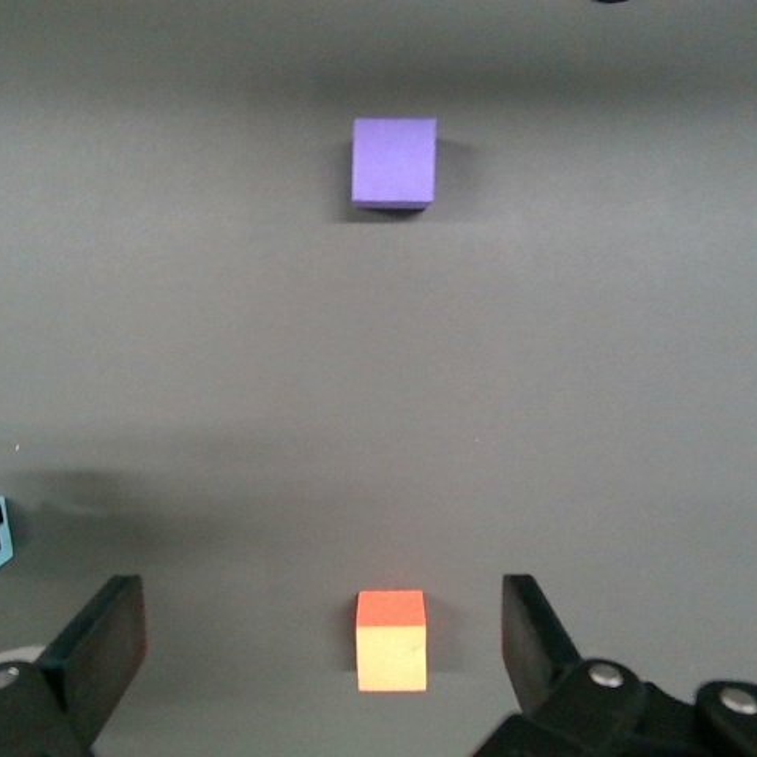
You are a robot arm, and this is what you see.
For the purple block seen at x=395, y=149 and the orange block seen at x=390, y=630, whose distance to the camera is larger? The orange block.
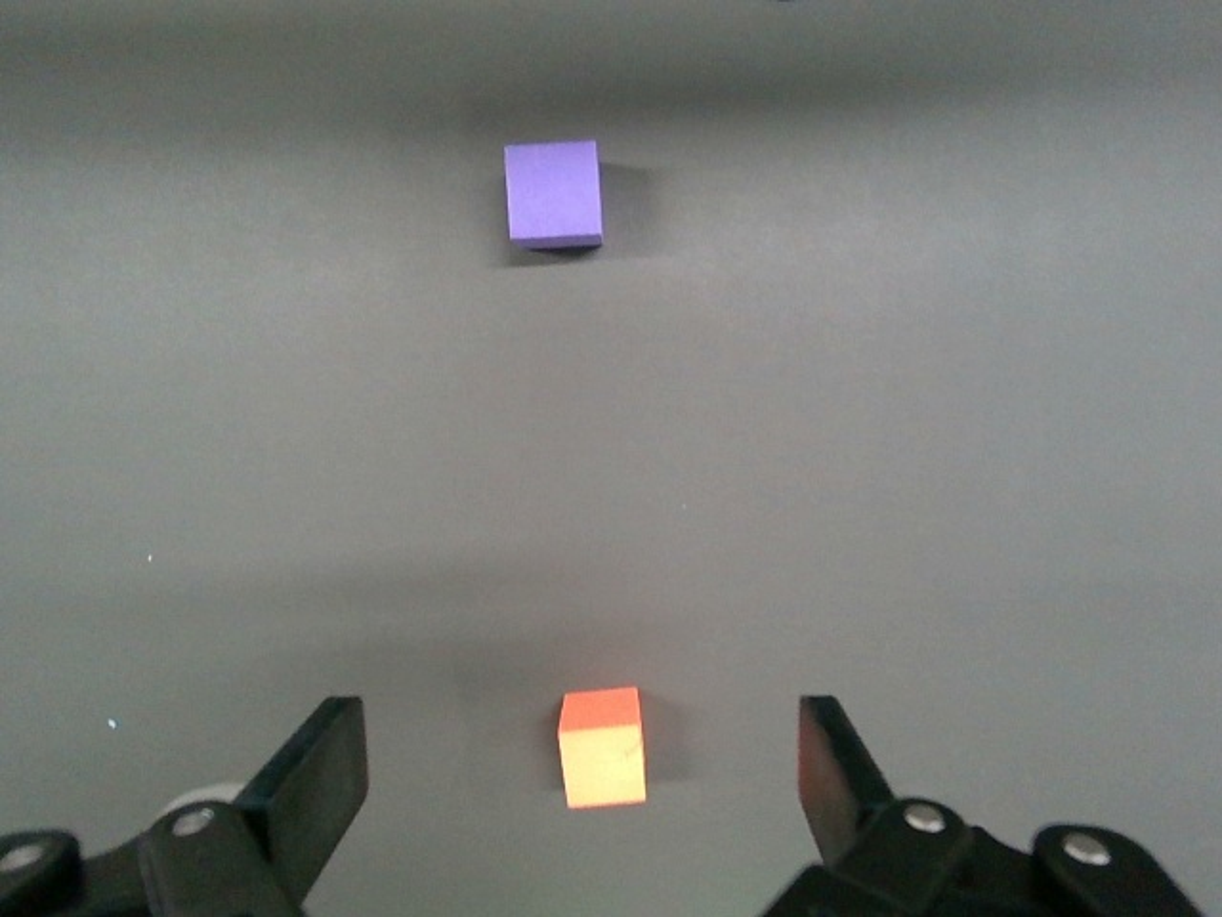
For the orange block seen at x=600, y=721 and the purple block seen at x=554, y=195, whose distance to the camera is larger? The orange block.
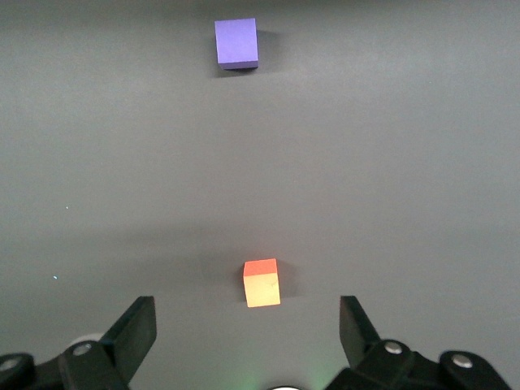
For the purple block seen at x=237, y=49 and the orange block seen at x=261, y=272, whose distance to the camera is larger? The orange block.
